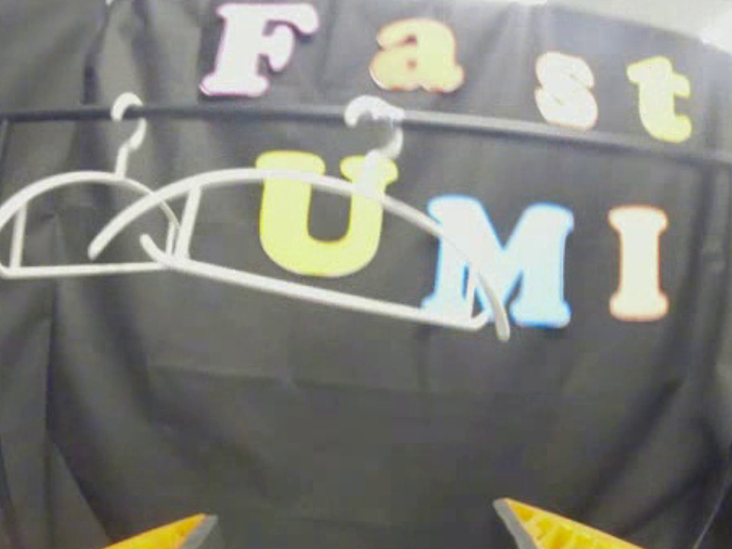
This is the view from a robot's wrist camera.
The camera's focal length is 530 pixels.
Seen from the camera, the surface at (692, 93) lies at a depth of 42.4 inches.
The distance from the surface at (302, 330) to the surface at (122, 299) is 17.3 inches.
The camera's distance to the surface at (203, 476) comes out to 42.9 inches.
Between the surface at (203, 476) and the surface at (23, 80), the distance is 47.6 inches.
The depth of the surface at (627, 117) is 43.1 inches.
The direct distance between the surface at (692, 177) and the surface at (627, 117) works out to 9.7 inches.
